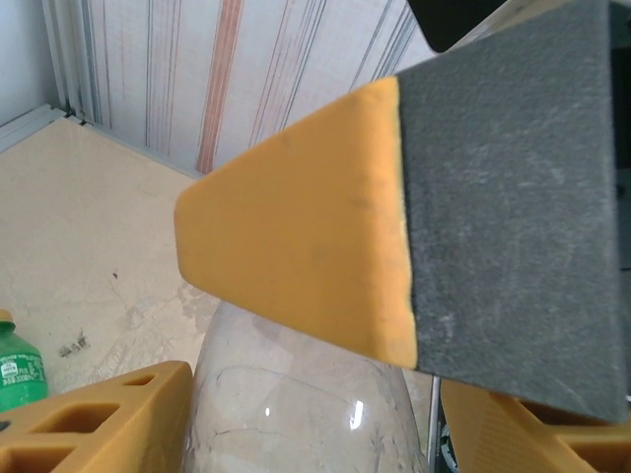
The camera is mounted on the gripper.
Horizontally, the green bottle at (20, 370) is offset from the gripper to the left.
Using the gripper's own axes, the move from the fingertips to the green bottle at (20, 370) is 26.5 cm left, 18.9 cm down and 18.3 cm forward.
